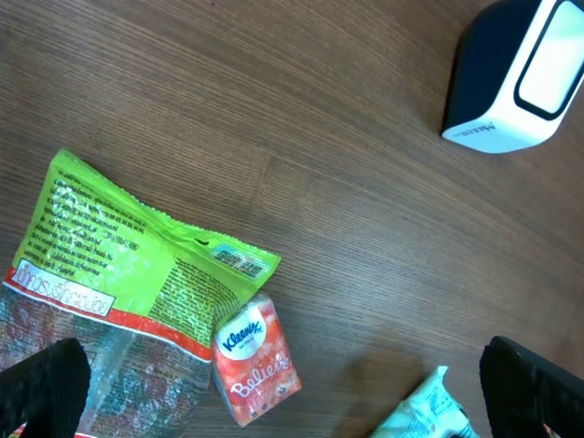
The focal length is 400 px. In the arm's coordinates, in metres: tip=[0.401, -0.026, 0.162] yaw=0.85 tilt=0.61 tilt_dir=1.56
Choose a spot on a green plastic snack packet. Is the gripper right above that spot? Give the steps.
Green plastic snack packet: at (128, 280)
Going straight down, the gripper lands at: (168, 263)
Gap right in the image ~ -0.021 m
Gap up in the image ~ -0.008 m
Image right, in the arm's axes = (cos(yaw), sin(yaw)) = (cos(0.85), sin(0.85)) = (0.660, 0.751)
Image up, in the arm's axes = (-sin(yaw), cos(yaw)) = (-0.751, 0.660)
Move = gap right * image right + gap up * image up = -0.021 * (0.660, 0.751) + (-0.008) * (-0.751, 0.660) = (-0.008, -0.021) m
Goal = tip + move = (0.401, -0.026) + (-0.008, -0.021) = (0.393, -0.047) m
Length of the move = sqrt((-0.008)**2 + (-0.021)**2) = 0.022 m
Lined up (within 0.02 m)? 0.022 >= 0.02, so no
